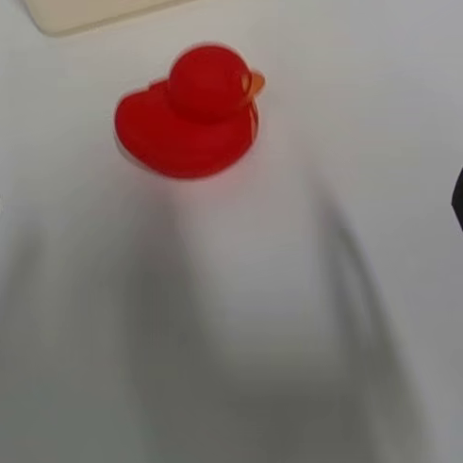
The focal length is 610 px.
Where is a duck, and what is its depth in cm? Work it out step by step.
Location: (193, 113)
Opposite edges: (137, 162), (257, 71)
Size in pixels = √((257 - 137)² + (162 - 71)²) = 151 px
True size ≈ 5.3 cm
Distance = focal length × true size / size in pixels = 610 × 5.3 / 151 = 21.4 cm
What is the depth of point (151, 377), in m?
0.190
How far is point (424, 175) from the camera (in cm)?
21.2
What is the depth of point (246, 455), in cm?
17.3
